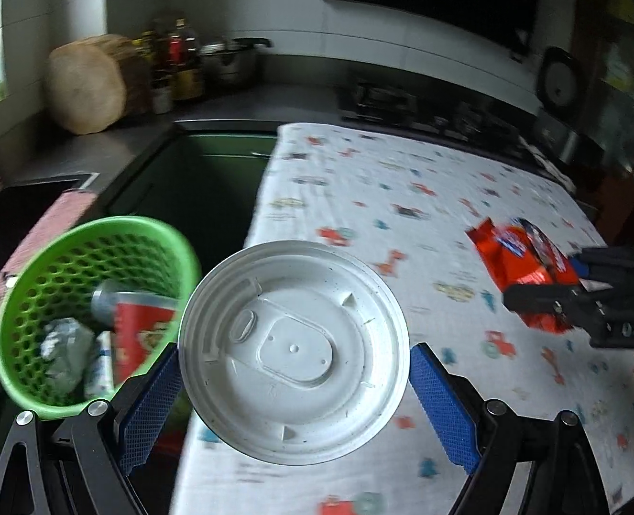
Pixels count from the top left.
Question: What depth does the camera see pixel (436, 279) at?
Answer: approximately 31.7 cm

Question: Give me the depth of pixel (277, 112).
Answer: approximately 72.6 cm

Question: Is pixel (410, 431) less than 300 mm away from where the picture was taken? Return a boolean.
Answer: true

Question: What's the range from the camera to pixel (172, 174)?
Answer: approximately 68.7 cm

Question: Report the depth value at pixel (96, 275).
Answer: approximately 33.9 cm

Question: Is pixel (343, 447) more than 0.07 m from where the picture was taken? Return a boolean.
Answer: true

